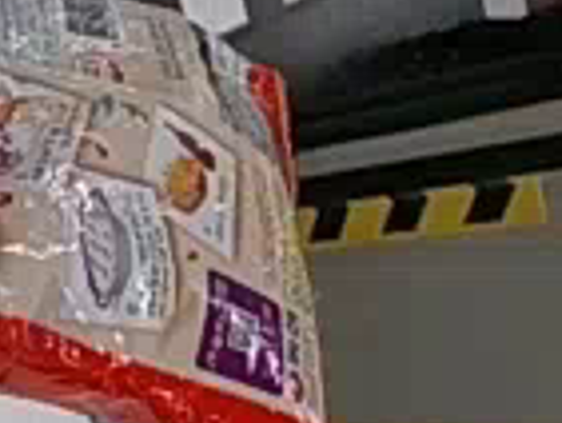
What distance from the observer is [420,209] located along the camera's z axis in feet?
7.062

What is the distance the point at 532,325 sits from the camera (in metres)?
2.173

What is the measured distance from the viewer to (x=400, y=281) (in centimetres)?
226.3

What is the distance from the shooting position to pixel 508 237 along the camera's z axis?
7.081 ft

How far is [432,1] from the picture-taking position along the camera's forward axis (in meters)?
4.972

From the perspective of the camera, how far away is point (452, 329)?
7.353ft

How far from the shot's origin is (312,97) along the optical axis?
3.173 m
